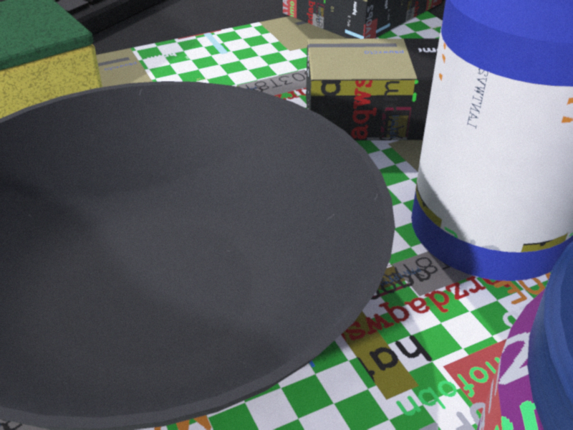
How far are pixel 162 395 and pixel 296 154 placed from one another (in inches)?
4.33

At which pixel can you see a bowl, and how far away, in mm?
(176, 251), 261 mm

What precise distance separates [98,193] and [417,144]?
5.92 inches

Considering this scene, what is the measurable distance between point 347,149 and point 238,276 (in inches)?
2.45

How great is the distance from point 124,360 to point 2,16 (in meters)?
0.22

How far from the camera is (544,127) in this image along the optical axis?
21.1cm

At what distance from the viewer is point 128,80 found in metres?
0.37

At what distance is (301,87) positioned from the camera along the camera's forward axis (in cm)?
36.6

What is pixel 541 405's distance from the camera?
10.4 centimetres

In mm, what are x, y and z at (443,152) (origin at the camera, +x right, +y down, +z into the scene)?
(55, -22, 239)

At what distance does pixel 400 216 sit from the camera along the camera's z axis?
0.28 metres

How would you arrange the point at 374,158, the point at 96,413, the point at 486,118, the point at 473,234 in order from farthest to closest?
1. the point at 374,158
2. the point at 473,234
3. the point at 486,118
4. the point at 96,413

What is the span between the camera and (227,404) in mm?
167

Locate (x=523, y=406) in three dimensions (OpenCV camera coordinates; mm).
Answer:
(39, 31, 111)

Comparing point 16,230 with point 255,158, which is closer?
point 16,230

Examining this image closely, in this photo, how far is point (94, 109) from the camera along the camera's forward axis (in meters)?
0.28

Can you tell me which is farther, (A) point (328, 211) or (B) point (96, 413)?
(A) point (328, 211)

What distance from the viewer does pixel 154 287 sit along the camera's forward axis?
0.808 feet
